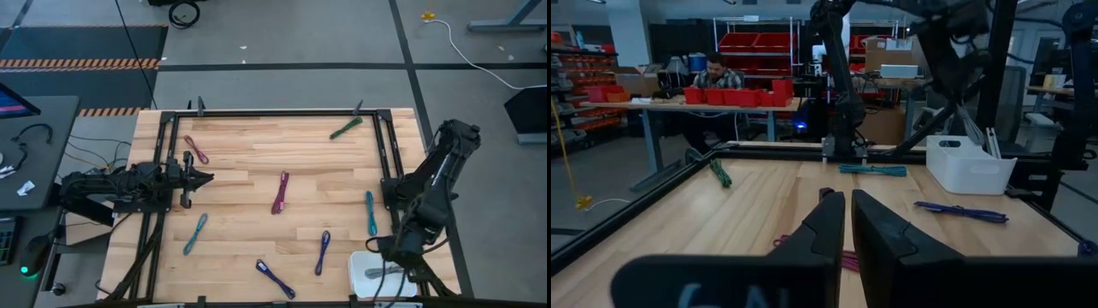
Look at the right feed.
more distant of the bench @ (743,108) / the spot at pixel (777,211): bench @ (743,108)
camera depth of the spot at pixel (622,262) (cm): 37
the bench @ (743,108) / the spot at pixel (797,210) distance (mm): 1896
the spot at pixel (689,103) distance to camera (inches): 95
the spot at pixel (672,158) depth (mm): 3185
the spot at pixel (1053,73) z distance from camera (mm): 4118
